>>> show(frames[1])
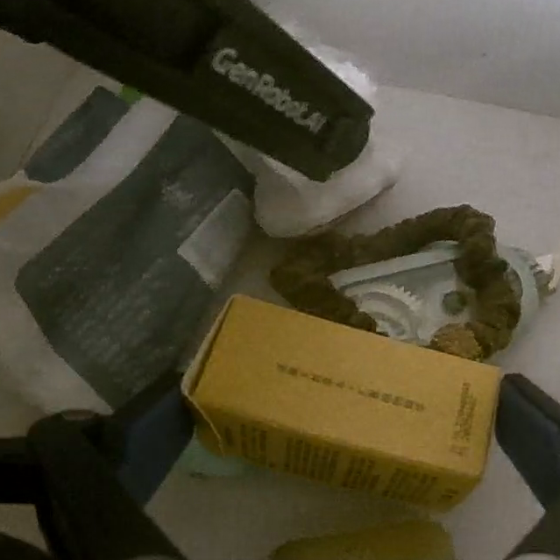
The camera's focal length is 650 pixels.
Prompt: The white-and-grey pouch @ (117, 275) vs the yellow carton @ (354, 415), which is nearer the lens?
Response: The yellow carton.

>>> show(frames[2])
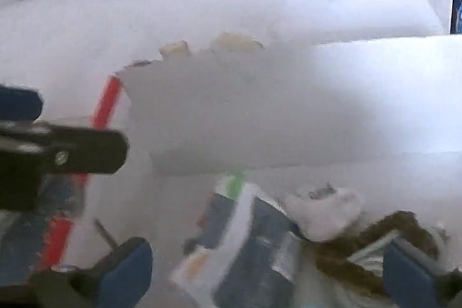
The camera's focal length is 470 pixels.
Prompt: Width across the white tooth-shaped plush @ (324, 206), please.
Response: Approx. 2.0 inches.

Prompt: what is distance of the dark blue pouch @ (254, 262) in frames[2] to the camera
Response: Approx. 10.8 inches.

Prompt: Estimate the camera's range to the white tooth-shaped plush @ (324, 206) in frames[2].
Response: Approx. 11.8 inches.

